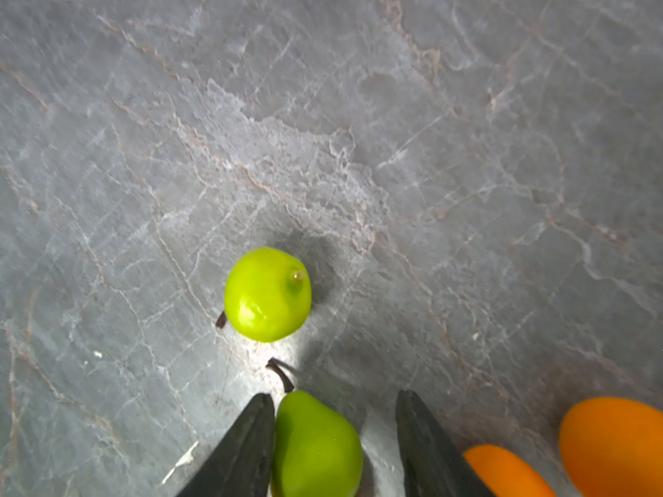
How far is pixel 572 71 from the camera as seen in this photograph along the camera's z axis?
0.315 feet

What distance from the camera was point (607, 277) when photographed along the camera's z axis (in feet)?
0.306

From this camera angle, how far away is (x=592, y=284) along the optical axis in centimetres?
9.4

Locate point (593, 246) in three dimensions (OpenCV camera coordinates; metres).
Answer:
(0.089, -0.001, 0.094)

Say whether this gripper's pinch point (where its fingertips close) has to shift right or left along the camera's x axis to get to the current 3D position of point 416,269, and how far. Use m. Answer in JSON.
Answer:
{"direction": "right", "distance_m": 0.030}

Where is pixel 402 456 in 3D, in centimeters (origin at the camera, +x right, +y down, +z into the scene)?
(2.3, 6.4, 9.2)

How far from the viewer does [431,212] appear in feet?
0.341

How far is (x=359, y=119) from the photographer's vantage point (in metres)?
0.109

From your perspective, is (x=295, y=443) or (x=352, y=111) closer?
(x=295, y=443)

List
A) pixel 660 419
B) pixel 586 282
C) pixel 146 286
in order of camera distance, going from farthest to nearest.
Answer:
1. pixel 146 286
2. pixel 586 282
3. pixel 660 419

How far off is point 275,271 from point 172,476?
0.104 metres

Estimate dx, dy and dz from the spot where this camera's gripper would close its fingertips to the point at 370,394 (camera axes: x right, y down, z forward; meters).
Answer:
(0.014, 0.002, 0.012)

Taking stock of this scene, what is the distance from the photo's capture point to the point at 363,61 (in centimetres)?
10.9

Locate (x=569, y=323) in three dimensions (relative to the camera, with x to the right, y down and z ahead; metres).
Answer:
(0.082, 0.024, 0.095)

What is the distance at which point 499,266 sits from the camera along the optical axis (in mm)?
99

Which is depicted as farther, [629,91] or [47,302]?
[47,302]

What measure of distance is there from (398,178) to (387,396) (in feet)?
0.254

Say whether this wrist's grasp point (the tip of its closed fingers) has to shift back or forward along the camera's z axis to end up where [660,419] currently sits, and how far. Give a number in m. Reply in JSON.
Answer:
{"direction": "back", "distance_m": 0.021}

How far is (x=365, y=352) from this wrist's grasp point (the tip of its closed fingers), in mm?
21

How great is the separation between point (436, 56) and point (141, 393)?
0.589 feet

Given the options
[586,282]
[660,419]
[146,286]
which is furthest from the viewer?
[146,286]

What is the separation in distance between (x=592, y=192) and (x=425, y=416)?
0.090 m

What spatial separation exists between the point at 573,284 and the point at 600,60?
0.238ft

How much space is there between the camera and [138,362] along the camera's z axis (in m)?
0.126

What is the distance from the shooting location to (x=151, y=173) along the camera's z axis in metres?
0.126

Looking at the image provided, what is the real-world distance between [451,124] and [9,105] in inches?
8.30

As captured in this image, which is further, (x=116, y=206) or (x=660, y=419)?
(x=116, y=206)
